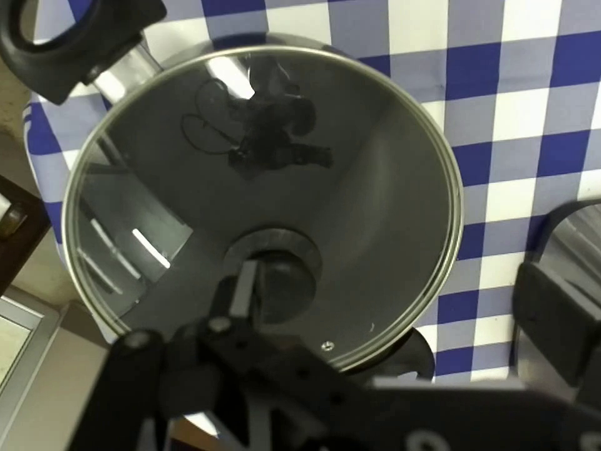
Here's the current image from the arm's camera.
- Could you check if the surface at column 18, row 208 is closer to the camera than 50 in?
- yes
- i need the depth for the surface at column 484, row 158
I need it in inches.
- That's 16.0 in.
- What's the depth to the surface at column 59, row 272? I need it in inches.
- It's 51.7 in away.
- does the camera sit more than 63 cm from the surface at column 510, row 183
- no
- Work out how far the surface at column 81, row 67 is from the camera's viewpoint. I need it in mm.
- The depth is 236 mm.
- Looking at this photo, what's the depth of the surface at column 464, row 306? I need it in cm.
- 49.3 cm from the camera.
